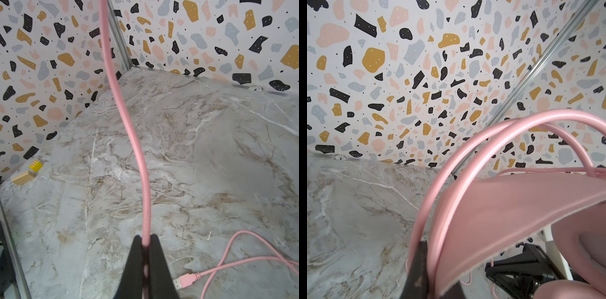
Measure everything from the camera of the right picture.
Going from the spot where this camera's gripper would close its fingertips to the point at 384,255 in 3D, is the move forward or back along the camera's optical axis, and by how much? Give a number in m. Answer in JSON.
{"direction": "forward", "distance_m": 0.323}

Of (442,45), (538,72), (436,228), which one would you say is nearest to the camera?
(436,228)

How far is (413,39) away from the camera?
477 millimetres

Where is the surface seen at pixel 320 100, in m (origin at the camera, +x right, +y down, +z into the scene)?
(-0.385, -0.129, 0.432)

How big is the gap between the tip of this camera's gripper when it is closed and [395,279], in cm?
41.5

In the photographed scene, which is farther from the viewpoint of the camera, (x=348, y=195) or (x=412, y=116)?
(x=412, y=116)

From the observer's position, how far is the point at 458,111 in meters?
0.757

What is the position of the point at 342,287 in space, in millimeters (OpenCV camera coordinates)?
(-239, 270, 312)

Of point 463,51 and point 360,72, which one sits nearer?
point 360,72

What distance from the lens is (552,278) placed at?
24.7 centimetres

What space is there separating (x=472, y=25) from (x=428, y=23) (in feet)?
0.495

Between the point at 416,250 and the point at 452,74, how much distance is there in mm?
617

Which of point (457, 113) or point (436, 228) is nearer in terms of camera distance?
point (436, 228)

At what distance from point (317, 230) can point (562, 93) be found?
953 millimetres

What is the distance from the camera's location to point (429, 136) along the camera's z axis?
0.757 m

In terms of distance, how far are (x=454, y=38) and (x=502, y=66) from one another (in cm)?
26.3

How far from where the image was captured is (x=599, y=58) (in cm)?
71.8

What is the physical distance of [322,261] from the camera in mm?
318

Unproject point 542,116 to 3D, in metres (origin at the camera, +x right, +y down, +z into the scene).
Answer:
(0.042, -0.015, 0.092)

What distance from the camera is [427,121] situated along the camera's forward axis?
0.696 metres

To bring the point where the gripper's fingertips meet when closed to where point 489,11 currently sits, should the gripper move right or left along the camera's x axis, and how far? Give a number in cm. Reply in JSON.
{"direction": "right", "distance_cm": 10.8}

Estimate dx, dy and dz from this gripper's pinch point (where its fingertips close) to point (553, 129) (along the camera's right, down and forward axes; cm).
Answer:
(7.8, -6.8, 3.4)

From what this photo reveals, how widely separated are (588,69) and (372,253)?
956mm

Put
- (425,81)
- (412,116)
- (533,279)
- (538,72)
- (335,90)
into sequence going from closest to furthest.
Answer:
(533,279)
(335,90)
(425,81)
(412,116)
(538,72)

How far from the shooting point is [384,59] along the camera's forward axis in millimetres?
466

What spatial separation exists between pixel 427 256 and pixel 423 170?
2.466 ft

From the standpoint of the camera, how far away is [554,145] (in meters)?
0.763
